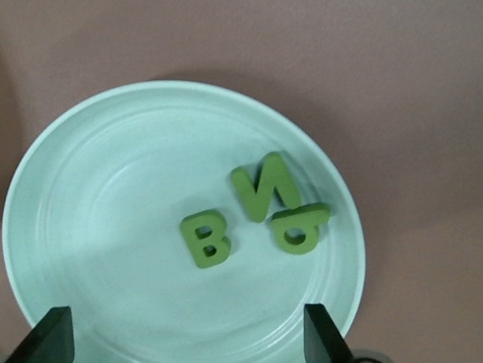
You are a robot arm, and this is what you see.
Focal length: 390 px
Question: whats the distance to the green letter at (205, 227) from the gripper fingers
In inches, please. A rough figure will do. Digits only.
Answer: 3

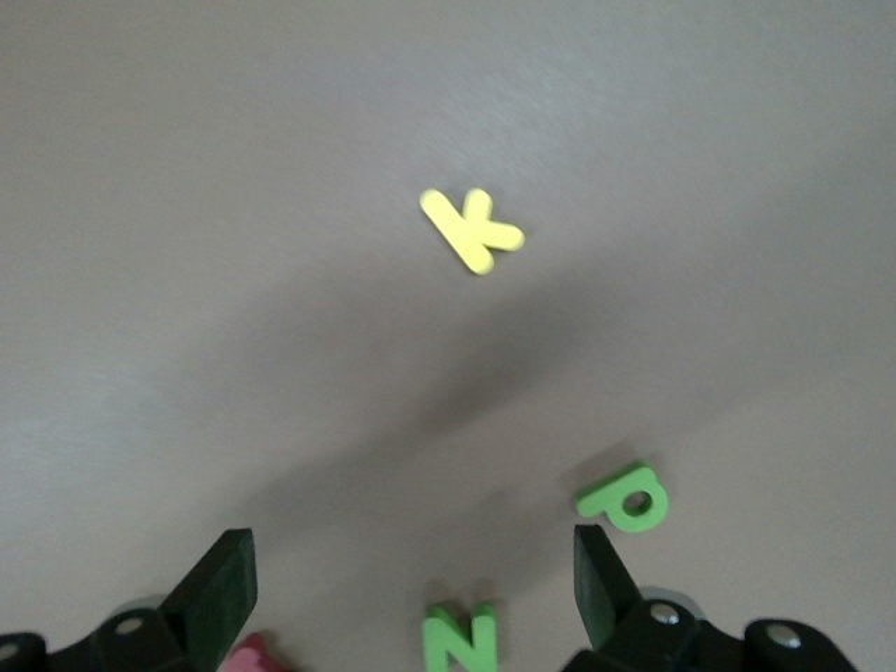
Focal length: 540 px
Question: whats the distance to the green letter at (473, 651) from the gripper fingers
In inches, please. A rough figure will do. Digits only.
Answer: 4

